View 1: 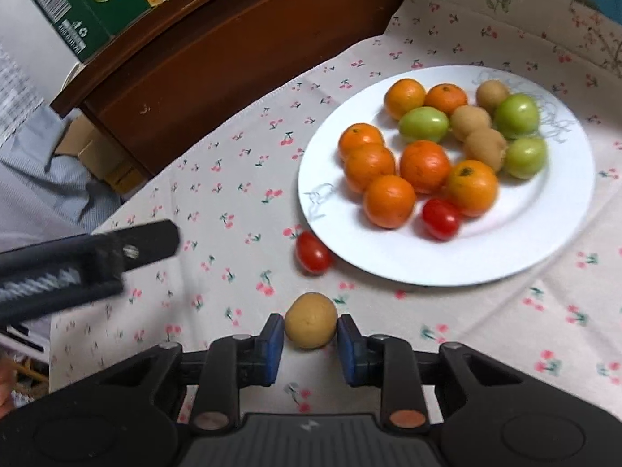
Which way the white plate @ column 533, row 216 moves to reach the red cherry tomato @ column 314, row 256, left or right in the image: left.
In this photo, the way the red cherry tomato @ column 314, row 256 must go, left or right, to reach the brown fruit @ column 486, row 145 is right.
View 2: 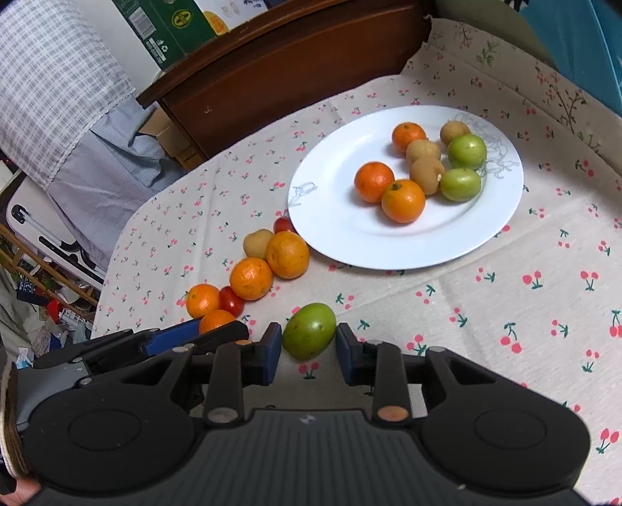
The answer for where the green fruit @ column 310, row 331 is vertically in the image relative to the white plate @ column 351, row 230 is down.
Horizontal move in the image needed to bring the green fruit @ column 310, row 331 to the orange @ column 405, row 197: right.
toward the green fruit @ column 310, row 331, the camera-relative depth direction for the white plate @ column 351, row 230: closer
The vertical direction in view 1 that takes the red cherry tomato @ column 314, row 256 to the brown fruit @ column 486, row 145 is up.
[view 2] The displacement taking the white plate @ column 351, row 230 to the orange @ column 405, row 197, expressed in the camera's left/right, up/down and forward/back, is 33 mm right, 20 mm up and 30 mm back.
